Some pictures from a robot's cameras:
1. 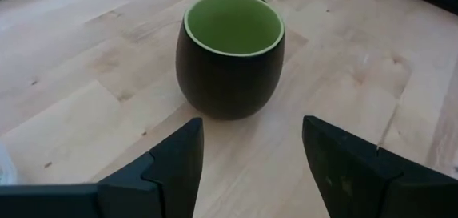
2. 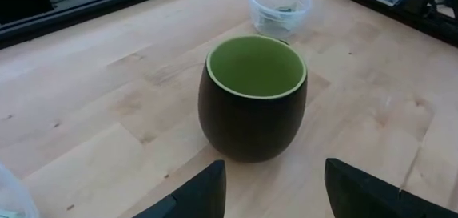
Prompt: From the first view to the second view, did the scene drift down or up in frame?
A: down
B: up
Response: A

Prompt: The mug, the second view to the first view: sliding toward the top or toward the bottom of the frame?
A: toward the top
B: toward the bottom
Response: A

